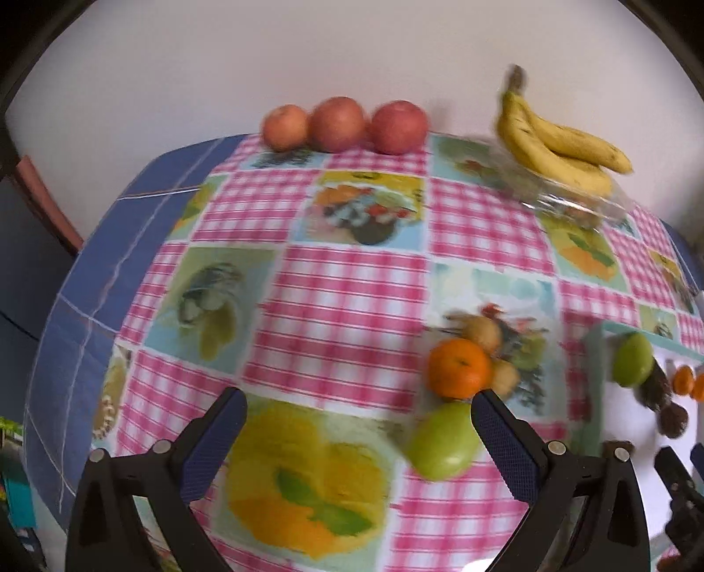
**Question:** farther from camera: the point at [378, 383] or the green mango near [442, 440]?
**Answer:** The point at [378, 383].

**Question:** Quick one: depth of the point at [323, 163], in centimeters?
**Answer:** 29.6 cm.

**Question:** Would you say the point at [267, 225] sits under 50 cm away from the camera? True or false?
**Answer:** True.

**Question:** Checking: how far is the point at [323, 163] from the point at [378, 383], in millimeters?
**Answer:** 265 mm.

